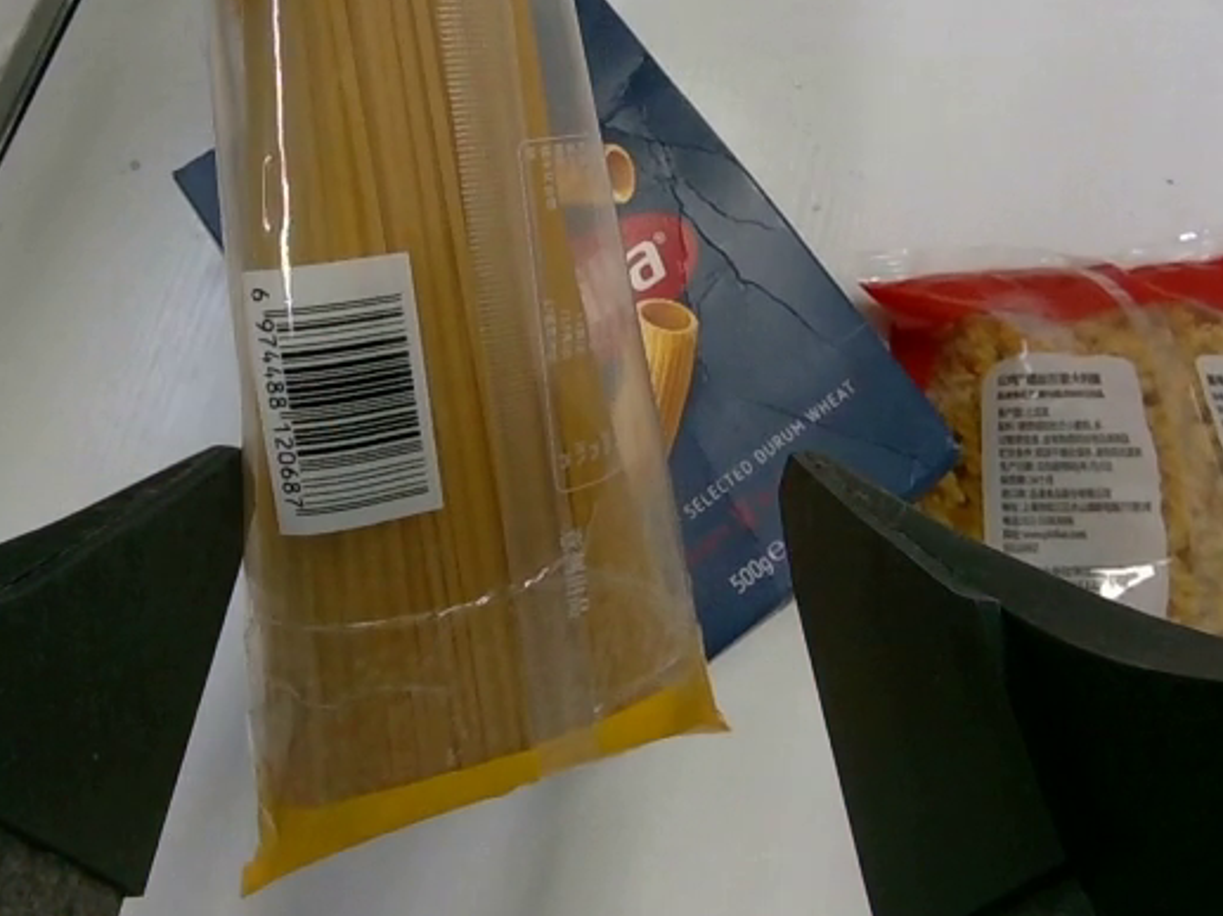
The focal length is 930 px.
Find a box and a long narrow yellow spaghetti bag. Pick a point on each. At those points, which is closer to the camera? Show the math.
Box: at (793, 372), depth ≈ 26.3 cm
Long narrow yellow spaghetti bag: at (471, 590), depth ≈ 13.3 cm
Depths: 13.3 < 26.3
Answer: long narrow yellow spaghetti bag
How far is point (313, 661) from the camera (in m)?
0.133
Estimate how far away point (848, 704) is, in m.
0.117
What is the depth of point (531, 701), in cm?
13.7
